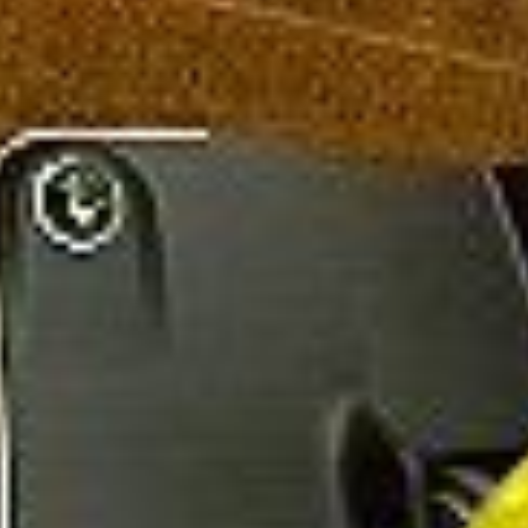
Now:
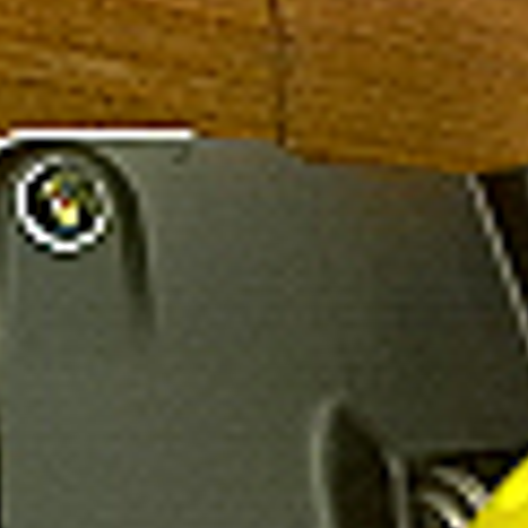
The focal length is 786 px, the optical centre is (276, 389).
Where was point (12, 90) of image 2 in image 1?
out of view
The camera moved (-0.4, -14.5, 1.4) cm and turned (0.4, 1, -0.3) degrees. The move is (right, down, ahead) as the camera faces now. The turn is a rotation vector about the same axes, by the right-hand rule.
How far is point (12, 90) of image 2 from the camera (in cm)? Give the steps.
In image 1: out of view, so can't triangulate
Depth by eye: about 59.9 cm
